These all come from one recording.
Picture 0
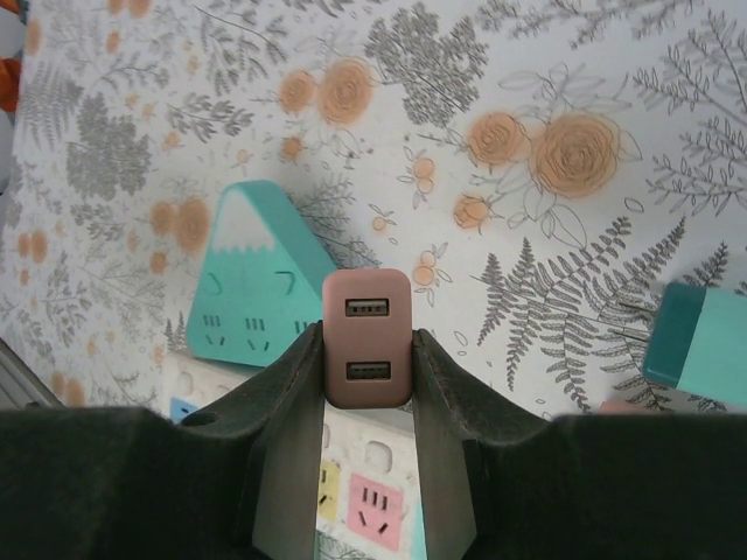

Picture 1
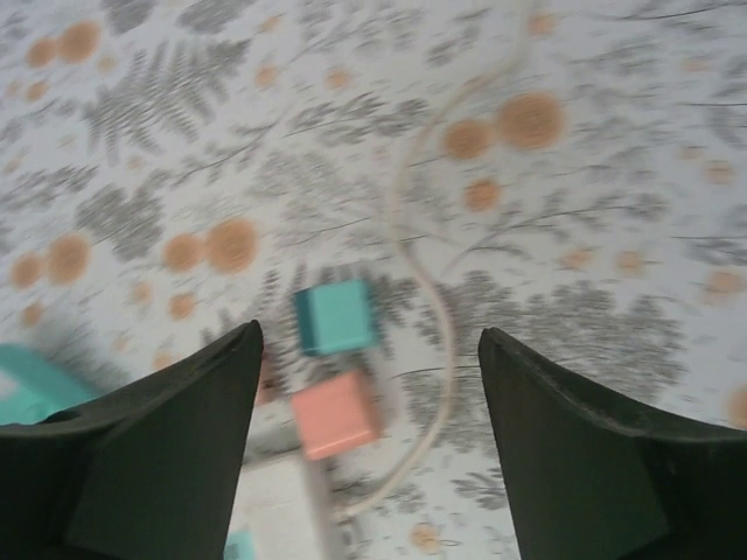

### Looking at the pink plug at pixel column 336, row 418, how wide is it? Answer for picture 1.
1.8 inches.

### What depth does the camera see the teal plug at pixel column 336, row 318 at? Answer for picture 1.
10.6 inches.

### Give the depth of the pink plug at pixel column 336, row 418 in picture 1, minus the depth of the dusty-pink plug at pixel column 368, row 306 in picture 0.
5.1 inches.

